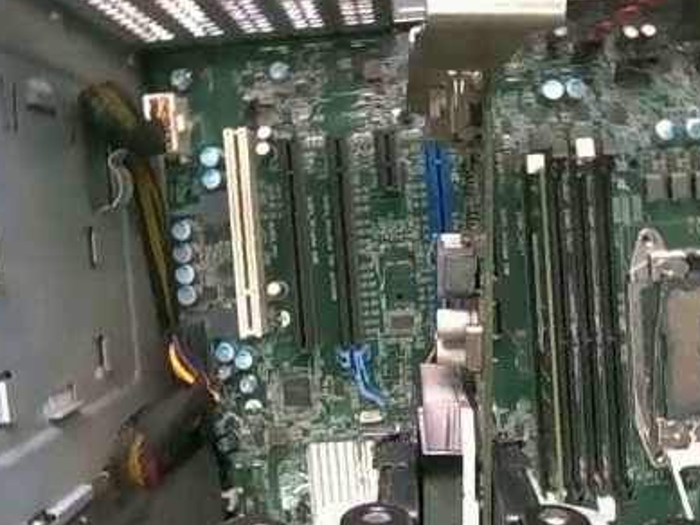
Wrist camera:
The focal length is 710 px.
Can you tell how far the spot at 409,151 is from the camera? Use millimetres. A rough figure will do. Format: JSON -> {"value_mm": 298}
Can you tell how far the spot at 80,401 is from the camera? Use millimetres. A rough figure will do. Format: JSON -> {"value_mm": 235}
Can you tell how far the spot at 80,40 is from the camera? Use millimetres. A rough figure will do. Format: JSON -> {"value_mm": 254}
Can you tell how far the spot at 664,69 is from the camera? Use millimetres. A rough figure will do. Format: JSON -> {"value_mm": 287}
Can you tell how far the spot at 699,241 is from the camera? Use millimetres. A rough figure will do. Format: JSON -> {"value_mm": 290}
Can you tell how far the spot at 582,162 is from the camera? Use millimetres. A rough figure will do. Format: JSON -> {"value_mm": 283}
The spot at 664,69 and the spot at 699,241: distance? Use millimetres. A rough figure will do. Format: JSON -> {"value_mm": 75}
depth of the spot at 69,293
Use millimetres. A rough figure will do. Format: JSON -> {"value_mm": 237}
